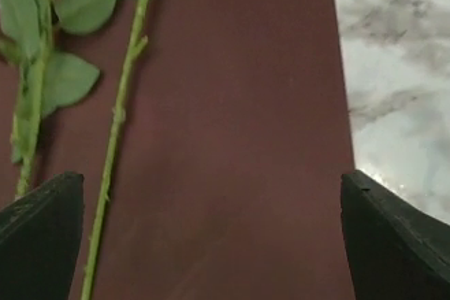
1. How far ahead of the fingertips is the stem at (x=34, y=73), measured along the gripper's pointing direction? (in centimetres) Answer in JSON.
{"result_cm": 15}
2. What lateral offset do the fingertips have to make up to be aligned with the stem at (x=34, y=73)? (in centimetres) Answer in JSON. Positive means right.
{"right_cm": -11}
